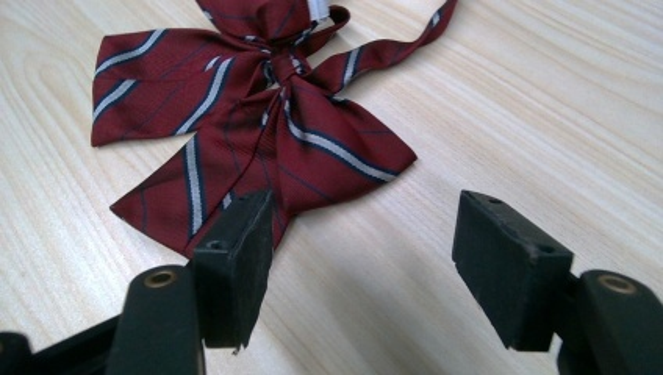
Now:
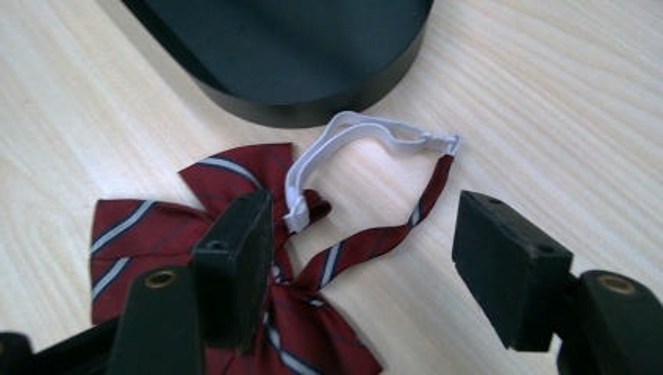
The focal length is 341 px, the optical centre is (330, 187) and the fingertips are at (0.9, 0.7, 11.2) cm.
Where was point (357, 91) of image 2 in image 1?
out of view
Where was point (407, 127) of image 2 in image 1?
out of view
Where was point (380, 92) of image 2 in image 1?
out of view
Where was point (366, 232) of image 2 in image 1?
[384, 39]
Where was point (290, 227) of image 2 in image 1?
[311, 15]
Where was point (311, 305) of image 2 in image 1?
[334, 100]
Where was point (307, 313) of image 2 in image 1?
[331, 104]
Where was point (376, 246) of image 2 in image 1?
[395, 54]
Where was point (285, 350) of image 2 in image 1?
[312, 132]
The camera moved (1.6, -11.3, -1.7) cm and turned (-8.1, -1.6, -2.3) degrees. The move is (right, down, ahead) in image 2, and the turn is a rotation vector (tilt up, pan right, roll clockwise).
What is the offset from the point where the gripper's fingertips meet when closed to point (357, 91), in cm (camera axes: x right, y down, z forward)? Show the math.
In image 1: out of view, so can't triangulate
Depth by eye ≈ 16.8 cm
Right of the camera = (x − centre x) × depth / focal length = (357 − 330) × 16.8 / 341 = 1.3 cm
Down from the camera = (y − centre y) × depth / focal length = (91 − 187) × 16.8 / 341 = -4.7 cm
From the fingertips = (right, down, depth) − fingertips = (1.3, -4.7, 16.8) − (0.9, 0.7, 11.2) = (0.4, -5.4, 5.6) cm
Between the fingers? no
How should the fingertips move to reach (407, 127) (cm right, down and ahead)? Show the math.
In image 1: out of view, so can't triangulate
Depth by eye ≈ 17.6 cm
Right of the camera = (x − centre x) × depth / focal length = (407 − 330) × 17.6 / 341 = 4.0 cm
Down from the camera = (y − centre y) × depth / focal length = (127 − 187) × 17.6 / 341 = -3.1 cm
From the fingertips = (right, down, depth) − fingertips = (4.0, -3.1, 17.6) − (0.9, 0.7, 11.2) = (3.1, -3.8, 6.4) cm
Between the fingers? no
